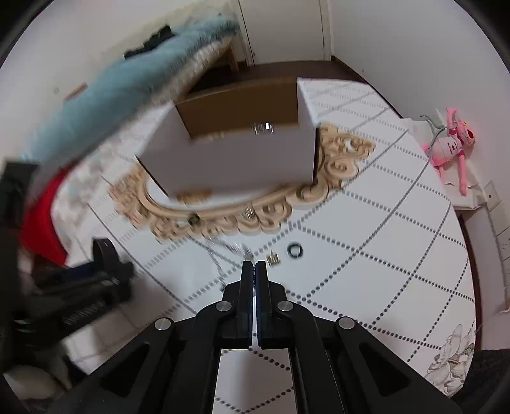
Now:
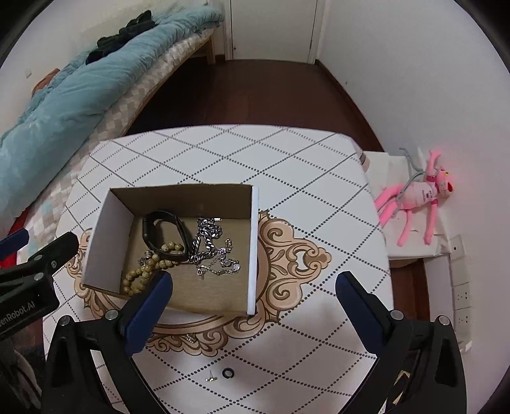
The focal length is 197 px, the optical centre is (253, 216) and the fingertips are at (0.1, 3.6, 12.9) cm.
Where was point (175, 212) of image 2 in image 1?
[230, 123]
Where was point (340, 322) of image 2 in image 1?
[407, 189]
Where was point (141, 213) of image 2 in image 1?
[196, 132]
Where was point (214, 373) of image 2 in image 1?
[278, 253]
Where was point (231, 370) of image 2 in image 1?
[298, 246]
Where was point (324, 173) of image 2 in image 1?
[352, 101]
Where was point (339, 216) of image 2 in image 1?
[373, 123]
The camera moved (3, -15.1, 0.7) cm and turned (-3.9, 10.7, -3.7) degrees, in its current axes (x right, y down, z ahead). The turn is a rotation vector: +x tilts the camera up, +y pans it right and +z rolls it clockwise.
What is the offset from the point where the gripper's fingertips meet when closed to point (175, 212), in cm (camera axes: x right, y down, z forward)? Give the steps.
In image 1: (230, 123)
Lens distortion: too large to triangulate
Estimated depth ≈ 23.1 cm
Right of the camera ≈ -9.7 cm
Down from the camera ≈ -0.5 cm
From the fingertips = (right, down, depth) − fingertips = (-9.7, -0.5, 23.1) − (0.1, 3.6, 12.9) = (-9.8, -4.1, 10.2) cm
Is that point where the fingertips would close? no
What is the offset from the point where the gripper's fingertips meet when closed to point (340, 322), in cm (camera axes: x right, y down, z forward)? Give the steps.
In image 1: (407, 189)
Lens distortion: too large to triangulate
Estimated depth ≈ 18.8 cm
Right of the camera ≈ 10.1 cm
Down from the camera ≈ 12.4 cm
From the fingertips = (right, down, depth) − fingertips = (10.1, 12.4, 18.8) − (0.1, 3.6, 12.9) = (10.0, 8.8, 5.9) cm
Is that point where the fingertips would close? no
